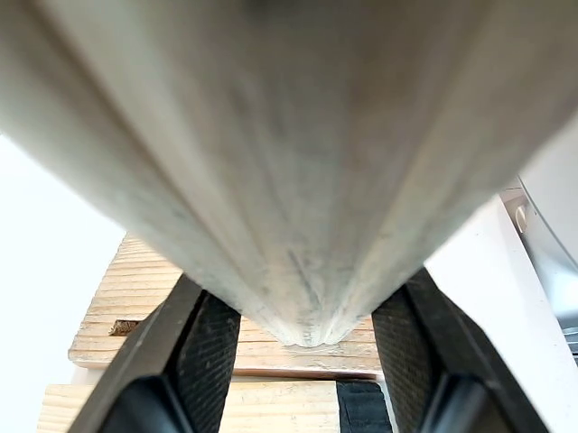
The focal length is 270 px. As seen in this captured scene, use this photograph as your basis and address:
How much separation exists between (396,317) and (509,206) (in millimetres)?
235

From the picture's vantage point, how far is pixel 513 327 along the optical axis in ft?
0.60

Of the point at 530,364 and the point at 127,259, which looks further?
the point at 127,259

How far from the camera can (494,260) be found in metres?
0.21

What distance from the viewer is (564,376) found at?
0.532 feet

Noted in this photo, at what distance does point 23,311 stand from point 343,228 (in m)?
0.35

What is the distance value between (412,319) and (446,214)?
2.6cm

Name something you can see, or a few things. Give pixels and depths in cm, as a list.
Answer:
- leg [290,163]: 4.1 cm

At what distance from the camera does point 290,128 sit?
0.04m

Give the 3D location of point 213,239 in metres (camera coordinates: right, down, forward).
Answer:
(-0.017, 0.001, 0.055)

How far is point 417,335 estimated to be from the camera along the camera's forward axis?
60 mm

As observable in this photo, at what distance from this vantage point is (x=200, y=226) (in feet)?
0.17

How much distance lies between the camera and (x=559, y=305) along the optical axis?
0.19 m

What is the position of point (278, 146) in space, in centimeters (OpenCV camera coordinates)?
(-0.3, -1.3, 3.9)

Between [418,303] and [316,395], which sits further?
[316,395]

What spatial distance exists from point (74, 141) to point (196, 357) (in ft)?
0.16

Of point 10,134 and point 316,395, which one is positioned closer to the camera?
point 10,134

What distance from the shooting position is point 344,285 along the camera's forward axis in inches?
2.57
